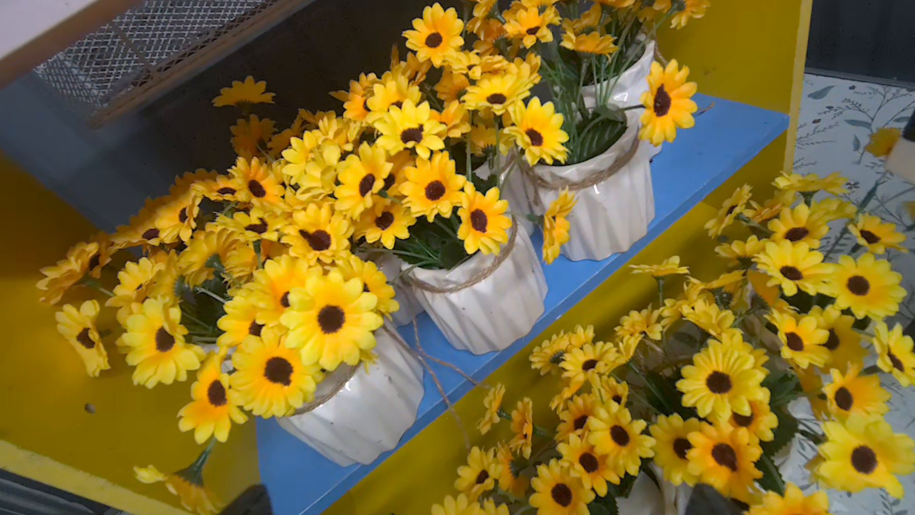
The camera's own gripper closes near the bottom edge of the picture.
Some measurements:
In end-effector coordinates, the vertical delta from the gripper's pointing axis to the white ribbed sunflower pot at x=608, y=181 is one centimetre up.
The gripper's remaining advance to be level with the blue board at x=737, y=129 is twenty-nine centimetres.
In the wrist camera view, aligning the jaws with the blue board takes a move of twenty-one centimetres right and three centimetres up.
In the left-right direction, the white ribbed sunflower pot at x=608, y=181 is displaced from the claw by nine centimetres right.
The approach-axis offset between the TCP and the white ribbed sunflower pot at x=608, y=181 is twenty centimetres.
